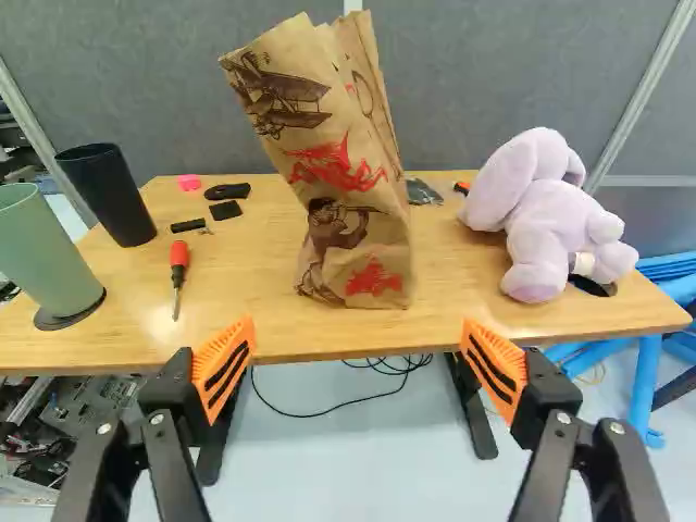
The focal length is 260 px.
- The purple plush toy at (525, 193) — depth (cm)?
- 42.9 centimetres
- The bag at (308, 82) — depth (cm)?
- 19.2 centimetres
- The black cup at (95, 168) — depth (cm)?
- 39.8 centimetres
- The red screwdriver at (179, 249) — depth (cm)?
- 45.0 centimetres
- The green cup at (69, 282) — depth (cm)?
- 34.6 centimetres
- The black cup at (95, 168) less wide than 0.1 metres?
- yes
